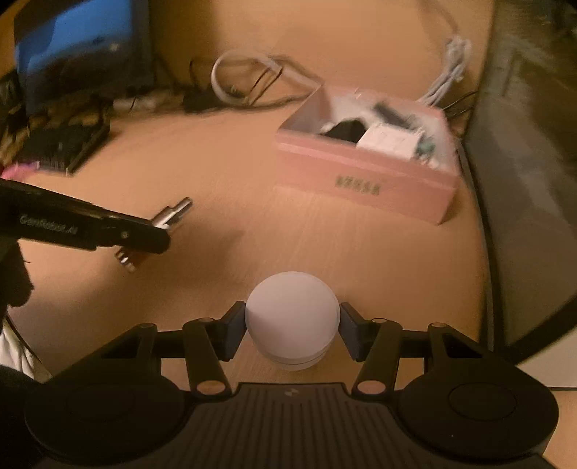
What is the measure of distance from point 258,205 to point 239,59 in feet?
1.23

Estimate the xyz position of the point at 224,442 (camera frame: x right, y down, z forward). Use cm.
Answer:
(-1.2, 3.8, 3.9)

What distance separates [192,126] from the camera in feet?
1.43

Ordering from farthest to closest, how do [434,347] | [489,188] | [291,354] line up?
[489,188], [291,354], [434,347]

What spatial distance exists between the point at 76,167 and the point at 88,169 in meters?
0.05

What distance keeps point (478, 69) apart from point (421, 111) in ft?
0.49

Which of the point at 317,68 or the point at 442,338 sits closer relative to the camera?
the point at 442,338

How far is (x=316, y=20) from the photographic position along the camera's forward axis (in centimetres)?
36.8

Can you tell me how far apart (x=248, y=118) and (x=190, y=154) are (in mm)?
134

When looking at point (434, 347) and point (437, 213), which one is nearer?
point (434, 347)

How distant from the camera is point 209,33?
0.44 m

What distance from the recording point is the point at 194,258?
0.25 meters

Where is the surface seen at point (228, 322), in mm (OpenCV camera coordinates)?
(-25, 36, 107)

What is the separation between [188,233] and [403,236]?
0.22 m

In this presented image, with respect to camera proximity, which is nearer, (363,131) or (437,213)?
(437,213)

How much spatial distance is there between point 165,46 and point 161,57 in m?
0.03

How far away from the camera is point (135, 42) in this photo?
1.159ft

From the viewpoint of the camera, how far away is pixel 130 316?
0.20 meters

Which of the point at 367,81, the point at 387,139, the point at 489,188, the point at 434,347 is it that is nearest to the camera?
the point at 434,347

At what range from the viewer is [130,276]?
231 mm

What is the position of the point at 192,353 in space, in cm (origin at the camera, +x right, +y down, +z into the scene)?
(-2.8, 3.5, 7.1)

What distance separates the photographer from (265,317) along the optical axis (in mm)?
130

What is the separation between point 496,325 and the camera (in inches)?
6.06
